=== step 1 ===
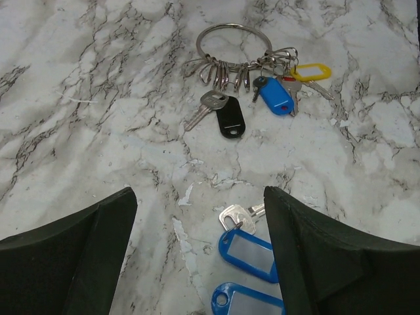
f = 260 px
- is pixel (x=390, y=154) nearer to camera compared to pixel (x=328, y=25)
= yes
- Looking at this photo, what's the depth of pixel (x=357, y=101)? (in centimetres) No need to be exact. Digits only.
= 25
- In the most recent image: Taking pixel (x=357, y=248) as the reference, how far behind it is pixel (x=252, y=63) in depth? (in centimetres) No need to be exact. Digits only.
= 21
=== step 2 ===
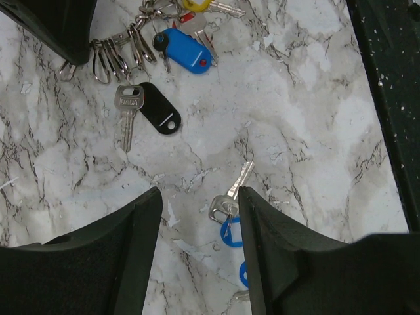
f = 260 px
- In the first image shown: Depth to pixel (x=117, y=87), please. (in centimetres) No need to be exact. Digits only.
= 24
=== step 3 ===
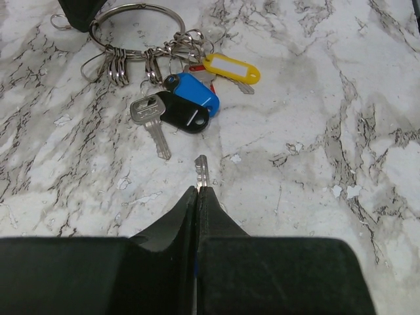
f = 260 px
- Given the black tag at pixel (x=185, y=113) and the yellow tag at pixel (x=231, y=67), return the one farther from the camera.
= yellow tag
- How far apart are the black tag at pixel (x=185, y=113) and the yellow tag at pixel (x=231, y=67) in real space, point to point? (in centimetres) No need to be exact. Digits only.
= 6
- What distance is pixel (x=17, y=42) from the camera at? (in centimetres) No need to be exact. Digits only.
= 22
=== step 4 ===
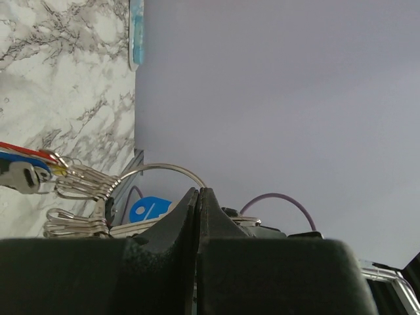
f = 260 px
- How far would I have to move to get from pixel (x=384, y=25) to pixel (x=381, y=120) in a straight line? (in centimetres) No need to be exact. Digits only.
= 21
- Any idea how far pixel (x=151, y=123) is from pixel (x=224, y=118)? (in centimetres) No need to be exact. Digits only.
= 20
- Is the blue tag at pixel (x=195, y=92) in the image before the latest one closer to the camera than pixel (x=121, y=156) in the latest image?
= yes
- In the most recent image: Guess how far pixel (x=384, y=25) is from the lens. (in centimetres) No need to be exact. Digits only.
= 53
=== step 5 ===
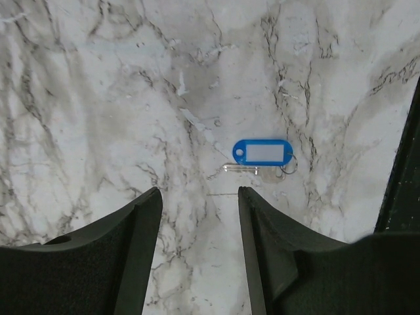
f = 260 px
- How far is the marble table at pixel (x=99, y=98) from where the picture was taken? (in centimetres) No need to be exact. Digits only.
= 21
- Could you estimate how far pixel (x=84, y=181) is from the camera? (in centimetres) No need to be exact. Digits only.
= 24
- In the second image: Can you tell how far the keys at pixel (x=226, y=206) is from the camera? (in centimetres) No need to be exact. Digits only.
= 19
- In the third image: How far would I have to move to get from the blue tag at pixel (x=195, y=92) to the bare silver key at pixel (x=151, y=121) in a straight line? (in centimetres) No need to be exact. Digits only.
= 4
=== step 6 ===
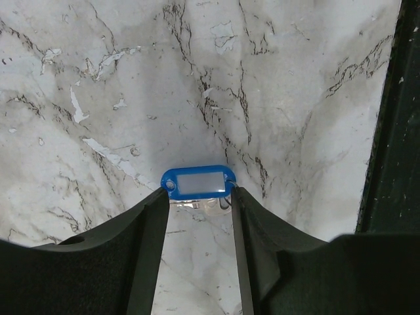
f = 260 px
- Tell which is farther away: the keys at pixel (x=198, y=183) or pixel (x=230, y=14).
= keys at pixel (x=198, y=183)
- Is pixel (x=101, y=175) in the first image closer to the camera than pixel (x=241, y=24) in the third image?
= yes
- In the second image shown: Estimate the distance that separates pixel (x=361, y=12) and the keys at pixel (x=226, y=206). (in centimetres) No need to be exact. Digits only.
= 20
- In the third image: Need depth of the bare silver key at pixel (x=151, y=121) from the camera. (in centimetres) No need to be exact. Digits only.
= 18
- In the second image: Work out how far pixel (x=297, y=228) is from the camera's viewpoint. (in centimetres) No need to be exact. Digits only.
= 9
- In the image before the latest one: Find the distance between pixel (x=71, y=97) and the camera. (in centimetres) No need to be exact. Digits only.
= 21
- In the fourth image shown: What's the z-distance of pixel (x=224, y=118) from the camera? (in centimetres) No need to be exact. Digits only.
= 67
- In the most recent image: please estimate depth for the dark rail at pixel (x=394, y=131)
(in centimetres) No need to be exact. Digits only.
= 15
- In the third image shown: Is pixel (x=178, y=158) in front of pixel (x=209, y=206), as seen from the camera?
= no
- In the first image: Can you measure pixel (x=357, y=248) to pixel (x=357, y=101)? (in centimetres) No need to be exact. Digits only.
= 24
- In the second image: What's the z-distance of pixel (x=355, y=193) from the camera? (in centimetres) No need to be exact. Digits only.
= 20
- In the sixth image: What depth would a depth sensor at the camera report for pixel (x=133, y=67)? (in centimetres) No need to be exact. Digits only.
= 14
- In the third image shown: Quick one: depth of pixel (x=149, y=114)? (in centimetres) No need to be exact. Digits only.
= 18
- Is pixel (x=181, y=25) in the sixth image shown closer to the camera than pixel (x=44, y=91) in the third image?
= yes
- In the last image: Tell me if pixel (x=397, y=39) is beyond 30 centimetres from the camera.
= no
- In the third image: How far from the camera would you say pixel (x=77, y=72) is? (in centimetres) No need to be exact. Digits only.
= 20
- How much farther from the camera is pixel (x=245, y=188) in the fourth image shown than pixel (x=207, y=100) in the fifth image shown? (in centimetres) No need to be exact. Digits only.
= 56
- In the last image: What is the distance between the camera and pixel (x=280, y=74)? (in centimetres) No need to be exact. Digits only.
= 14
